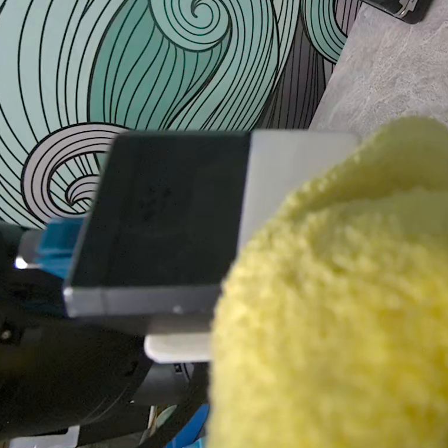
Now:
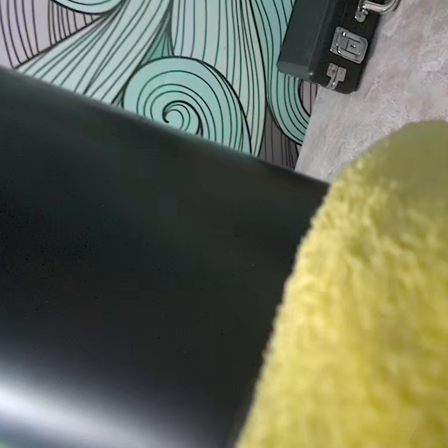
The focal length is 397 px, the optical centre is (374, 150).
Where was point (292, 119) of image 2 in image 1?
[324, 33]
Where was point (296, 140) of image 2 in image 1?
[329, 58]
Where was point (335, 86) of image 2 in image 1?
[403, 15]
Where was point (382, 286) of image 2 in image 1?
moved
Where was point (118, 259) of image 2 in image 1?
moved
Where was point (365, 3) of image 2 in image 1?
out of view
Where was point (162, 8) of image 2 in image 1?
out of view
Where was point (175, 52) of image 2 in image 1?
out of view
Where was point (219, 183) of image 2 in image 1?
moved
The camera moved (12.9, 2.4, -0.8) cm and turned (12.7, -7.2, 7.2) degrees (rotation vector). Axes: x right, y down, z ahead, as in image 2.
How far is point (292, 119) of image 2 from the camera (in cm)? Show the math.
Match in image 1: (324, 33)
Lens distortion: small, but non-square pixels can throw off triangulation
Depth ≈ 68.4 cm
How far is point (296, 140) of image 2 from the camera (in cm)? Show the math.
Match in image 1: (329, 58)
Lens distortion: small, but non-square pixels can throw off triangulation
Depth ≈ 69.5 cm
